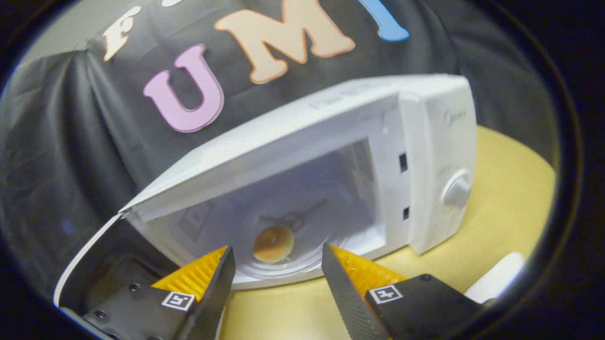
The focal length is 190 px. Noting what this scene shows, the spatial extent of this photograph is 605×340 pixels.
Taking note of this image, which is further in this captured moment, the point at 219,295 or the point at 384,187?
the point at 384,187

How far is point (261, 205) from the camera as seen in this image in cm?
42.4

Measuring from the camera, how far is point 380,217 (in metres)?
0.22

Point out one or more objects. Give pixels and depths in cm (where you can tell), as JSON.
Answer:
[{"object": "microwave oven", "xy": [426, 147], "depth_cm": 13.9}, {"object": "yellow bench", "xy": [509, 200]}]

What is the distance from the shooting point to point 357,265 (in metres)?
0.11

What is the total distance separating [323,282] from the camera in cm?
26.1

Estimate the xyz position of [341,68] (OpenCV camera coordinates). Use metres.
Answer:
(0.132, -0.355, 0.508)

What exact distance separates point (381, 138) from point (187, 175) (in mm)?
191

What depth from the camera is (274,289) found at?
0.27 m

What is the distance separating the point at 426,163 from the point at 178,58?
2.338 ft

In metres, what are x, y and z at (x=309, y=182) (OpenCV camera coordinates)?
(0.016, 0.032, 0.437)

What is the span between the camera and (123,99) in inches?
17.44

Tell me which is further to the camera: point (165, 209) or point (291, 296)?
point (291, 296)

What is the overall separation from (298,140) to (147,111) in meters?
0.68

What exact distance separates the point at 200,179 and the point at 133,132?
68.5 centimetres

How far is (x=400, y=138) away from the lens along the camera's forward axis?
160 millimetres

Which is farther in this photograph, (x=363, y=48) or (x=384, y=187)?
(x=363, y=48)

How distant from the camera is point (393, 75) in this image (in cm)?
52.9
